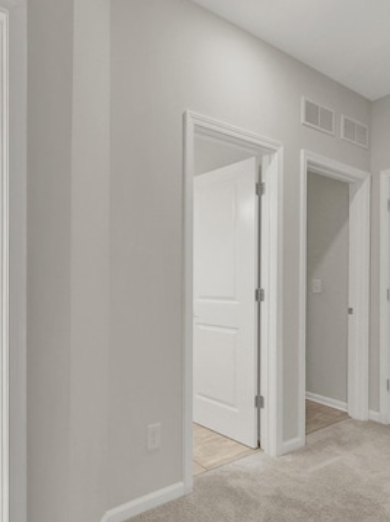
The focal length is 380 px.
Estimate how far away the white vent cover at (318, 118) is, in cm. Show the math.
Opposite edges: (302, 99), (334, 134)
Real size ≈ 35.1 cm
Size in pixels = sqrt((334 - 302)^2 + (134 - 99)^2) = 47 px
Distance = focal length * real size / size in pixels = 380 * 35.1 / 47 = 283.8 cm
